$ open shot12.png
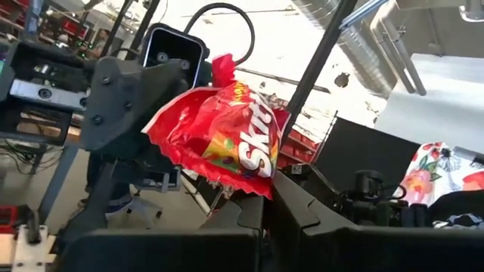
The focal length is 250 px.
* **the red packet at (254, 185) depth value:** 8.5 cm.
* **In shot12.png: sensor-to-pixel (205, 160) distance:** 8.8 cm.
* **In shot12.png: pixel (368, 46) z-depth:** 320.3 cm.
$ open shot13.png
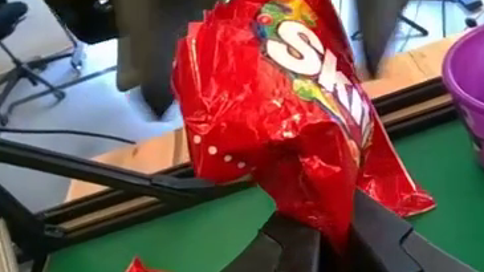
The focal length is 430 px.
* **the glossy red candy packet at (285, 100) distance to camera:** 8.1 cm.
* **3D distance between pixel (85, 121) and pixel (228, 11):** 261.0 cm.
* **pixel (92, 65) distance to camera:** 310.8 cm.
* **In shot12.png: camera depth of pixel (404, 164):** 200.5 cm.
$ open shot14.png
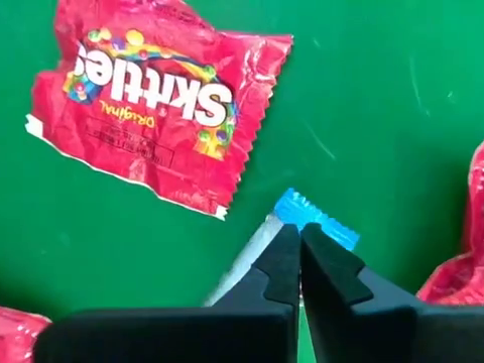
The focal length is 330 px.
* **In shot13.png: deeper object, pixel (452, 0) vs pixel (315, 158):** Pixel (452, 0).
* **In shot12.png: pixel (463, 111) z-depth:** 274.5 cm.
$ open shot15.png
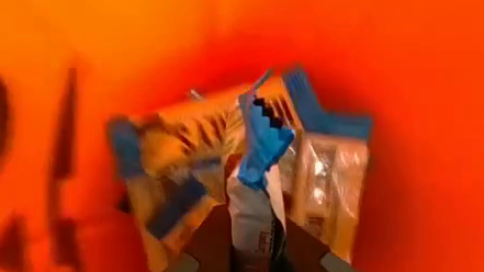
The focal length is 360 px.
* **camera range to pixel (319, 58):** 15.6 cm.
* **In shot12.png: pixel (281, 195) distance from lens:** 7.8 cm.
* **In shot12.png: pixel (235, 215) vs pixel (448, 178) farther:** Pixel (448, 178).
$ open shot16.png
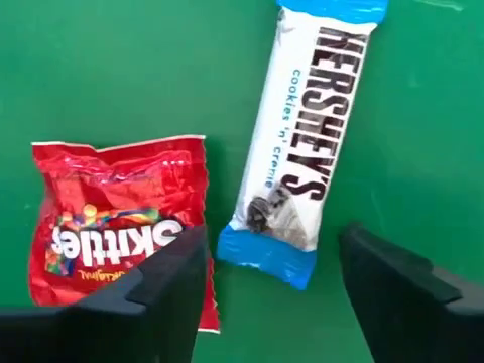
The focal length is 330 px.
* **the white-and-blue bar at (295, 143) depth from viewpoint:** 9.8 cm.
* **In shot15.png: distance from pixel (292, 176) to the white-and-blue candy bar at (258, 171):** 9.2 cm.
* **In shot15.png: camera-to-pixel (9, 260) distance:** 10.5 cm.
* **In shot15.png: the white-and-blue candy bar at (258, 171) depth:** 7.5 cm.
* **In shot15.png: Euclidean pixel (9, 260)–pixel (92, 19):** 8.1 cm.
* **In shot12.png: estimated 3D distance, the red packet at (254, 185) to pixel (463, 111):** 365.4 cm.
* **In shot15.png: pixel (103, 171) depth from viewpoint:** 15.7 cm.
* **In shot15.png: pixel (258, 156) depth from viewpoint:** 7.7 cm.
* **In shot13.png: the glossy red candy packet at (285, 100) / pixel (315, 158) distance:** 1.2 cm.
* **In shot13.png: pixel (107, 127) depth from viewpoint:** 241.0 cm.
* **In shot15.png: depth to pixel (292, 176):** 16.5 cm.
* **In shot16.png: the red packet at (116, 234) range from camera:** 11.9 cm.
